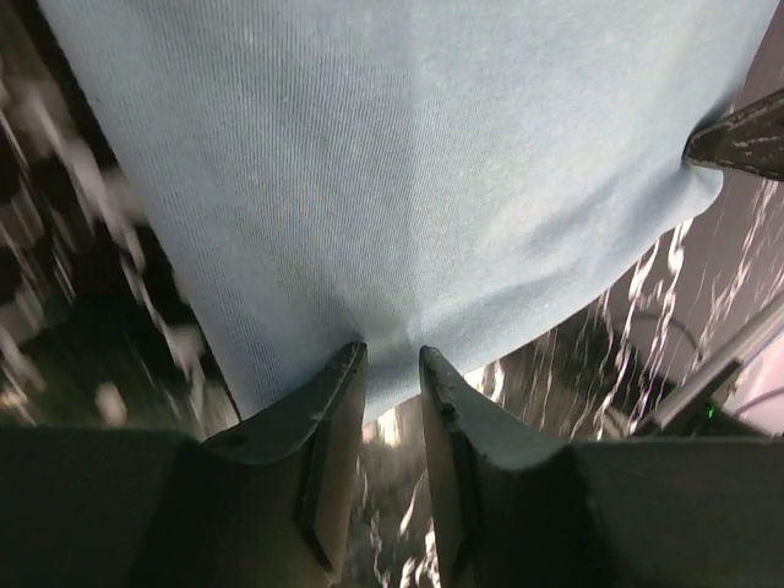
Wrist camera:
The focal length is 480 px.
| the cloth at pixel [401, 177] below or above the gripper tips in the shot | above |
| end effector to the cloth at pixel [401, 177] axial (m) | 0.032 |
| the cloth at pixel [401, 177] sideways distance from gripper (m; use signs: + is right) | 0.004 |
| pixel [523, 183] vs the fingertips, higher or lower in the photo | higher |
